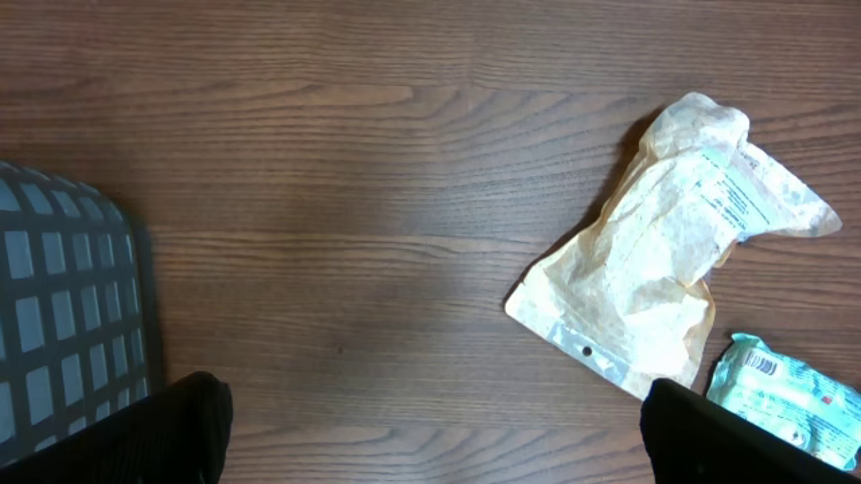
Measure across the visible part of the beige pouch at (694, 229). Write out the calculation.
Physical span ≈ 20.9 cm
Opposite edges: (574, 357), (765, 154)
Apparent span = √((765 − 574)² + (357 − 154)²) = 279 px
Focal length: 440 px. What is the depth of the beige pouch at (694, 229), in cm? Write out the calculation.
Distance = focal length × physical span ÷ apparent span = 440 × 20.9 ÷ 279 = 33.0 cm
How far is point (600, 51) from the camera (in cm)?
36.3
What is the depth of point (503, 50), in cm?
36.1
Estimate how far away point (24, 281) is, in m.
0.214
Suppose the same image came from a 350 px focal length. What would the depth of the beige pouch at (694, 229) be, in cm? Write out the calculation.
Distance = focal length × physical span ÷ apparent span = 350 × 20.9 ÷ 279 = 26.2 cm
